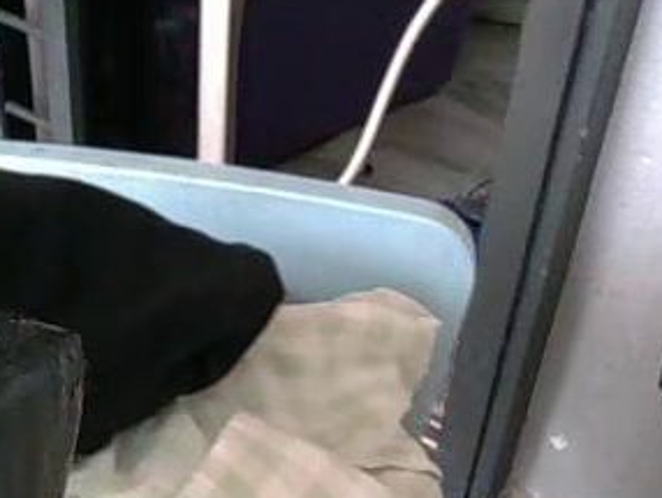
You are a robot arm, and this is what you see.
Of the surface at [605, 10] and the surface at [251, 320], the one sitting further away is the surface at [605, 10].
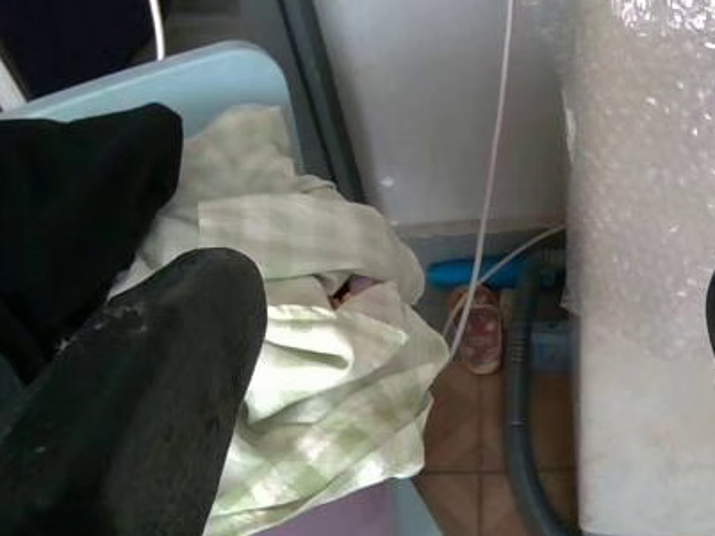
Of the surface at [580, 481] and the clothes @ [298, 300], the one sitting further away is the surface at [580, 481].
